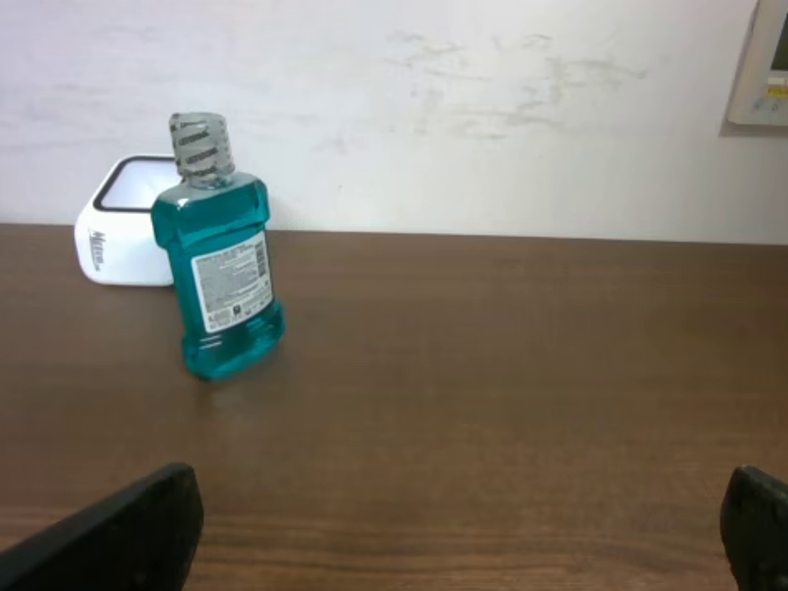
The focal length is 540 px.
Turning the picture 90 degrees clockwise into portrait, which half would hold the bottle near (211, 212), the top or bottom?
Answer: top
To keep the bottle near (211, 212) in the shot while discarding one half, left or right, which half goes?
Answer: right
